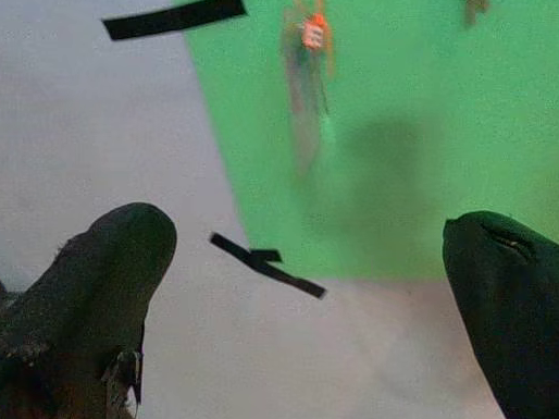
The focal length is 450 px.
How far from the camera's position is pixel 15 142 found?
1.339ft

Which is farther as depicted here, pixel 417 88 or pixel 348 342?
pixel 348 342

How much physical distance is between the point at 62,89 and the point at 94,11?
0.261 ft

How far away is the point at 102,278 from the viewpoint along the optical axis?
70 millimetres

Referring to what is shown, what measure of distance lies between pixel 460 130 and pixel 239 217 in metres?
0.191

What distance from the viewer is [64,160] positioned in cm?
40.6

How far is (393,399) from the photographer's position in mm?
504

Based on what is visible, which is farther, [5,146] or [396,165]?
[5,146]

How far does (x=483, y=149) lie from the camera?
0.997ft

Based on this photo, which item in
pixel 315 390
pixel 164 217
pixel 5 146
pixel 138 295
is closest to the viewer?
pixel 138 295

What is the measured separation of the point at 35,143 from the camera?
0.402 m

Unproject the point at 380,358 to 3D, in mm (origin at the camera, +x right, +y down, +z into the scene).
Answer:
(104, 154, 465)

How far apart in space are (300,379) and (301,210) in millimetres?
251

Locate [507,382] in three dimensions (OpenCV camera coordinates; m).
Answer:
(0.038, 0.029, 0.075)

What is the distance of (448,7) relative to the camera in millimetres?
256

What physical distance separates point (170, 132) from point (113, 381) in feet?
0.996

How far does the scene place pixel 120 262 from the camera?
0.075 m

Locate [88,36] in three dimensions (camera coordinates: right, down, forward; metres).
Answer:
(-0.142, -0.129, 0.322)

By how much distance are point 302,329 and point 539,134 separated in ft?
0.946

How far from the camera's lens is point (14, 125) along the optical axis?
39.5cm

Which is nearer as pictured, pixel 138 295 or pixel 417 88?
pixel 138 295

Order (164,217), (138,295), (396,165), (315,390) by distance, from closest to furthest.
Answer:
(138,295), (164,217), (396,165), (315,390)

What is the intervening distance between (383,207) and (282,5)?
0.167m
